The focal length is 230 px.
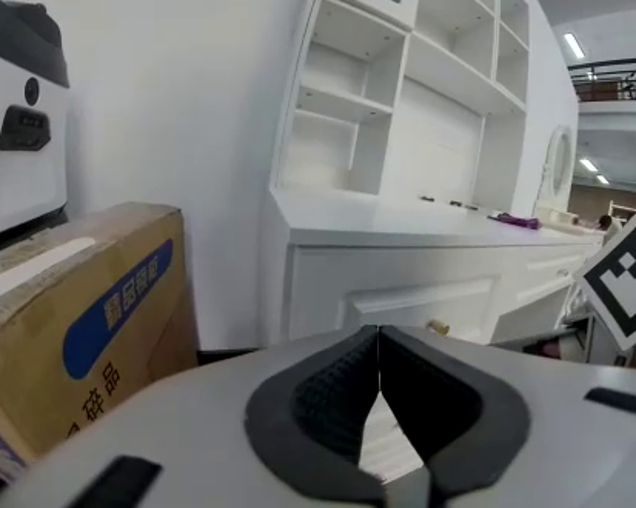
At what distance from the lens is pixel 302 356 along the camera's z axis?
89 mm

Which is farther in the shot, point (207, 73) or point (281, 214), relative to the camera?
point (207, 73)

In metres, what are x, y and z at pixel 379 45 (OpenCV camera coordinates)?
(0.154, -0.628, 0.515)

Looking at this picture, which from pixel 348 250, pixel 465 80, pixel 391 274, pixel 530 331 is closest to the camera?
pixel 348 250

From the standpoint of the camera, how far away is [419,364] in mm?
79

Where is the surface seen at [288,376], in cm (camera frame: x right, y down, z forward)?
(-1.1, 4.0, 7.6)

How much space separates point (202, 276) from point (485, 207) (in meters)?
1.21

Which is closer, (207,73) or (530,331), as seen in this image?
(207,73)

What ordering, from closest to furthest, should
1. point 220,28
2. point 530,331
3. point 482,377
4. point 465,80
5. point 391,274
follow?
1. point 482,377
2. point 391,274
3. point 220,28
4. point 465,80
5. point 530,331

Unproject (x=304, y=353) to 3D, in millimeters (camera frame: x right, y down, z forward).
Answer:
(-6, 39, 92)

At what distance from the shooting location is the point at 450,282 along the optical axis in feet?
0.91

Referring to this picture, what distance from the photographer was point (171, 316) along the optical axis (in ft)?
1.82

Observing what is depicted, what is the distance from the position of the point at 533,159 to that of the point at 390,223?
165.8 centimetres

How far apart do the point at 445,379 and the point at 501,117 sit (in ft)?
4.08

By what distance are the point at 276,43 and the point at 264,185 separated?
0.45 metres

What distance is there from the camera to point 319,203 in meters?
0.35

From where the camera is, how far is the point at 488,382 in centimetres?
5.5

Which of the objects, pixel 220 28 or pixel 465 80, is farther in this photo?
pixel 465 80

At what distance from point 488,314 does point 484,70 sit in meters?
0.88

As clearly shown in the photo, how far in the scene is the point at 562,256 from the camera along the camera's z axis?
0.40m

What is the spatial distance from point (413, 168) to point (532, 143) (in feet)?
3.52

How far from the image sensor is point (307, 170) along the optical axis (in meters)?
0.74

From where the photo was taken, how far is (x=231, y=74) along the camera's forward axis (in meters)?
0.56
